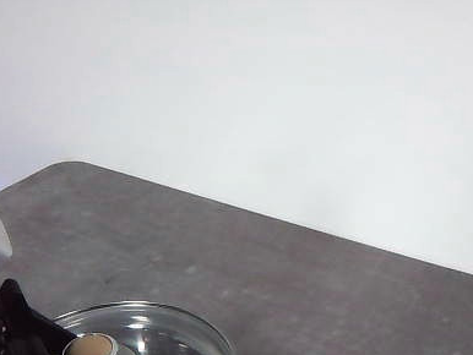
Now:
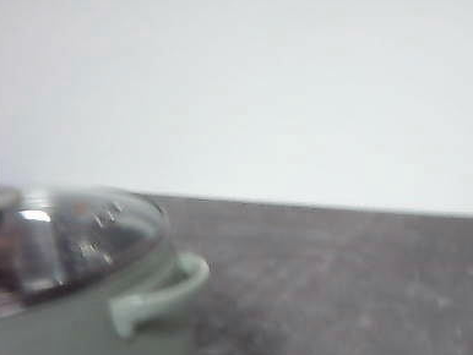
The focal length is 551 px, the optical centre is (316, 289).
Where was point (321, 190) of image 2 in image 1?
[340, 223]
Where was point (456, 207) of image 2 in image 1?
[455, 262]
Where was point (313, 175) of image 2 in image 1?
[334, 210]
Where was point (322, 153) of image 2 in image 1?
[345, 195]
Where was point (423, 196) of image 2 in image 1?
[428, 248]
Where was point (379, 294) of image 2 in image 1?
out of view
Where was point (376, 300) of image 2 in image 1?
out of view
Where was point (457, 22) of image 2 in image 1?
out of view
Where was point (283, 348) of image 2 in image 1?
out of view
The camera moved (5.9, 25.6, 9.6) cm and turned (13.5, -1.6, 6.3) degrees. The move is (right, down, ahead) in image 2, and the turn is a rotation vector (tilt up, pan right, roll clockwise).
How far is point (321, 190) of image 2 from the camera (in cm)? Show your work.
In image 1: (340, 223)
Lens distortion: small
Without the rotation = (340, 223) rotated by (-13.5, 1.6, -6.3) degrees = (355, 350)
Disparity in y = 350 - 190 = 160 px
Pixels from centre = 350 - 289 = 61 px
Depth = (focal length * move down - pixels from centre * move ahead) / disparity = (551 * 25.6 - 61 * 9.6) / 160 = (14105.6 - 585.6) / 160 = 13520 / 160 = 84.5 cm
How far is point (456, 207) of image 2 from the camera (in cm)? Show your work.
In image 1: (455, 262)
Lens distortion: small
Without the rotation = (455, 262) rotated by (-13.5, 1.6, -6.3) degrees = (477, 377)
Disparity in y = 377 - 207 = 170 px
Pixels from centre = 377 - 289 = 88 px
Depth = (focal length * move down - pixels from centre * move ahead) / disparity = (551 * 25.6 - 88 * 9.6) / 170 = (14105.6 - 844.8) / 170 = 13260.8 / 170 = 78.0 cm
